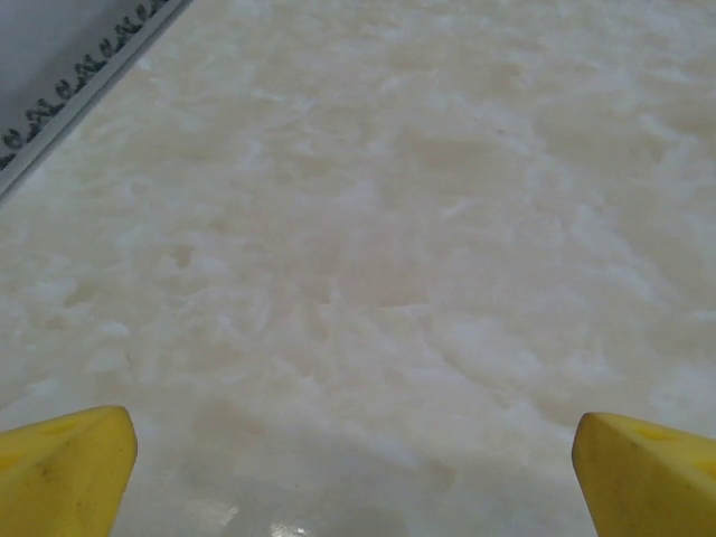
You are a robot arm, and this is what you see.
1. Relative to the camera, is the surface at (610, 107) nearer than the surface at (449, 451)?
no
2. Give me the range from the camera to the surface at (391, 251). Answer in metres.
Roughly 0.208 meters from the viewpoint.
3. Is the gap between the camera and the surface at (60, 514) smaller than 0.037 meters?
no
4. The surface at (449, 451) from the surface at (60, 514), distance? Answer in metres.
Looks like 0.124 meters.
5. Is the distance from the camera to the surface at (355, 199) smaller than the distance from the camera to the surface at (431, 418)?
no
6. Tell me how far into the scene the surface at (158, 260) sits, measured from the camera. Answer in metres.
Around 0.209 meters.
